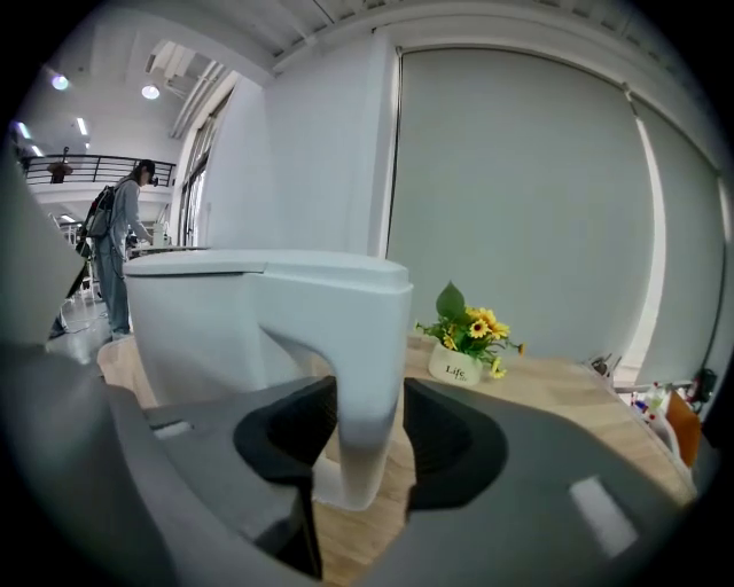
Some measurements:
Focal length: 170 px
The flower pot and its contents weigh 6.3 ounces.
Find the distance between the handle at (367, 380) and the camera. Answer in cm.
7.6 centimeters

which is nearer, the spot at pixel (443, 158) or the spot at pixel (241, 158)
The spot at pixel (443, 158)

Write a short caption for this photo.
Gripper around a white handle

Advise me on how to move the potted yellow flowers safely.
Hold the pot around its sides and keep it upright, without pulling on the flowers or leaves.

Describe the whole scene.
A gripper with black fingertips is positioned around the handle of a smooth white container on a light wooden table. Behind it are a small pot of yellow flowers and large, pale grey-green blinds. On the left, a person wearing a backpack stands in a bright indoor space with a railing above.

Compute the depth of the spot at pixel (390, 137) in camera coordinates. Answer in cm.
71.6 centimeters

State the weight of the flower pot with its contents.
The flower pot and its contents weigh 6.3 ounces.

